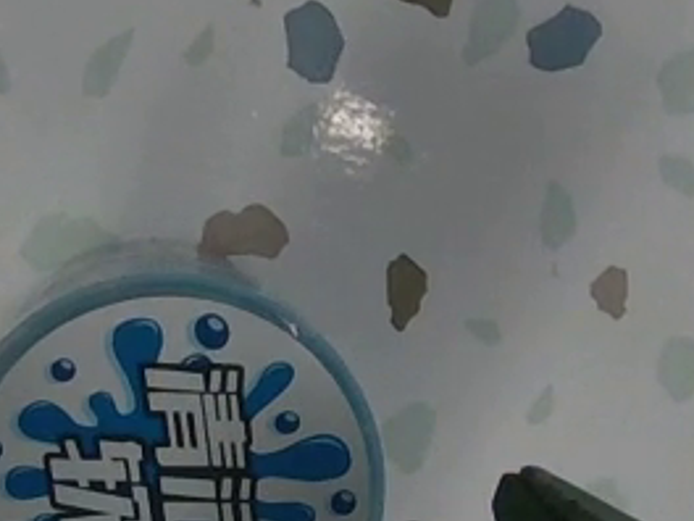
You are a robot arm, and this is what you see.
real distance the spot at [395, 359] to the blue-patterned tape roll @ [164, 506]: 8.7 cm
range the spot at [164, 93] to the spot at [453, 153]: 6.0 cm
greater camera distance (the blue-patterned tape roll @ [164, 506], the spot at [453, 153]): The spot at [453, 153]
the spot at [364, 251] camera range: 21.8 cm
the spot at [164, 93] observed depth: 20.7 cm
